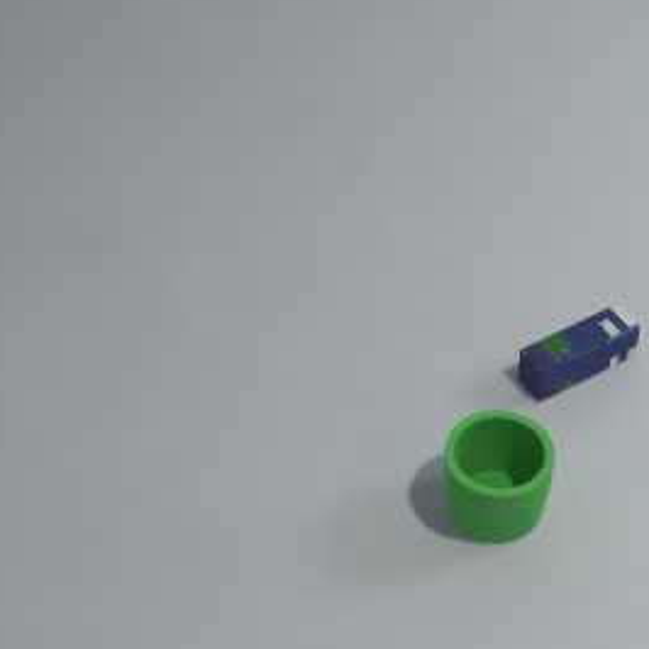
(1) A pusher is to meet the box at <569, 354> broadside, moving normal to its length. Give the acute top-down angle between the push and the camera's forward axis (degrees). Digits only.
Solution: 31
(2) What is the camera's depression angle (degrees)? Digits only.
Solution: 47
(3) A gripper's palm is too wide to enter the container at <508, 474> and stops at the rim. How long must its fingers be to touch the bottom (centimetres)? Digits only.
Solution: 3.9
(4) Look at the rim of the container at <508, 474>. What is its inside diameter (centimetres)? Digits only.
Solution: 4.5
